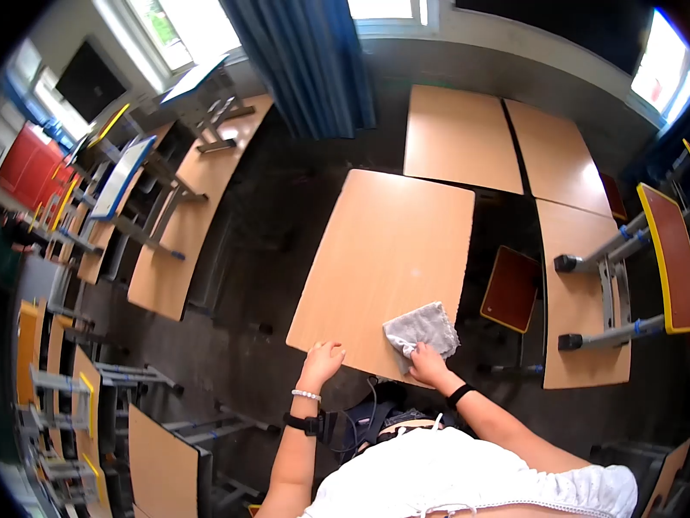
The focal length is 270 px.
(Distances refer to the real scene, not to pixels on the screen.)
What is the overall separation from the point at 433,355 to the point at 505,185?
658 millimetres

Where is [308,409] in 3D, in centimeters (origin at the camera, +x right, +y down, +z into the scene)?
(-6.6, 26.1, 40.6)

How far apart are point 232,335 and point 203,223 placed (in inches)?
33.18

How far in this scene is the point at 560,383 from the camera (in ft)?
1.779

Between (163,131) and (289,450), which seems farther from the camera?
(163,131)

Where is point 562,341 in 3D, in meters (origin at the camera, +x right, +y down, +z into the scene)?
(0.637, 0.229, 0.554)

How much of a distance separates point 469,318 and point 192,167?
162.4 cm

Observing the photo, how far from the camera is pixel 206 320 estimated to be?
5.176 feet

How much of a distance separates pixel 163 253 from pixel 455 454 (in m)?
1.200

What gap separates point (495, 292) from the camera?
0.955 metres

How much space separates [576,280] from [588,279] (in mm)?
52

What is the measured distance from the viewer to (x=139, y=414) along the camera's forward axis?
64.5 cm

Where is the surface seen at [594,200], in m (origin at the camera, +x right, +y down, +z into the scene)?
(1.005, -0.260, 0.698)

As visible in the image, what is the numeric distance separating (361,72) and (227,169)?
77.5cm

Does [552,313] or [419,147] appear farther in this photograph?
[419,147]

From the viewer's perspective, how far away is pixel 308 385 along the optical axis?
16.89 inches

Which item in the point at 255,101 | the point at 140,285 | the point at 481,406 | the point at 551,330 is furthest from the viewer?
the point at 255,101

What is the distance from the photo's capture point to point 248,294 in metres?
1.586

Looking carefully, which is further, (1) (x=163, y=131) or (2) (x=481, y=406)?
(1) (x=163, y=131)

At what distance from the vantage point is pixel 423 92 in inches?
40.43

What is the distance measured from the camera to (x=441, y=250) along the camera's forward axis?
0.758m

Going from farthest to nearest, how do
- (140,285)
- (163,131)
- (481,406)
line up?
(163,131) > (140,285) > (481,406)

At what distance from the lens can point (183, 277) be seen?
89.8 centimetres
